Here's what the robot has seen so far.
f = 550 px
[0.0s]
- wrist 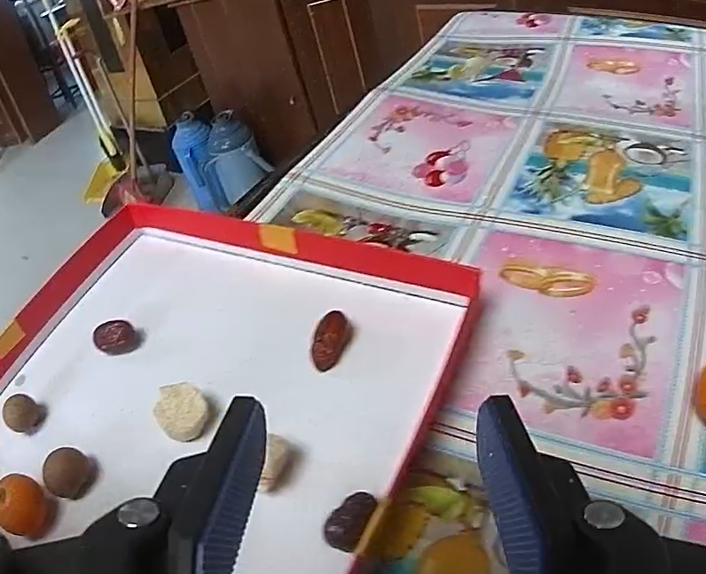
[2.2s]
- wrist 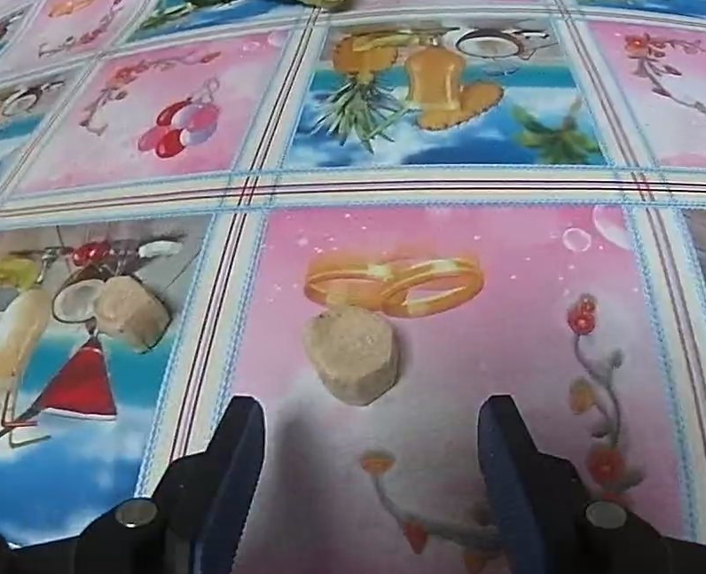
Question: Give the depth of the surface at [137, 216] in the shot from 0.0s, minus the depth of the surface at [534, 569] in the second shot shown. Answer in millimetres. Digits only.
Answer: 304

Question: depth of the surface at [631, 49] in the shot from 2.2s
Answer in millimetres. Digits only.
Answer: 237

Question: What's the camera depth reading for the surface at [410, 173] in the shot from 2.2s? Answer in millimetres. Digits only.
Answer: 196

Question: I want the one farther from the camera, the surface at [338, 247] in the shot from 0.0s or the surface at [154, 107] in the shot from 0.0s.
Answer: surface at [154, 107] in the shot from 0.0s

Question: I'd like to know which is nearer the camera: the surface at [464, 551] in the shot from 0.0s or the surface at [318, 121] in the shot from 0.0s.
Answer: surface at [464, 551] in the shot from 0.0s

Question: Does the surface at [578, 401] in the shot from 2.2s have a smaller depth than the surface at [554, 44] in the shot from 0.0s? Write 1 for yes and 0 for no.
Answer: 1

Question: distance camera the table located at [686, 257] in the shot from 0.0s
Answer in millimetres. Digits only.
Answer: 278

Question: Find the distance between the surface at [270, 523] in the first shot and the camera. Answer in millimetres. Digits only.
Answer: 219

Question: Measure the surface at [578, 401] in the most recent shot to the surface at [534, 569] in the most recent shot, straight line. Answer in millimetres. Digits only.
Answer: 72

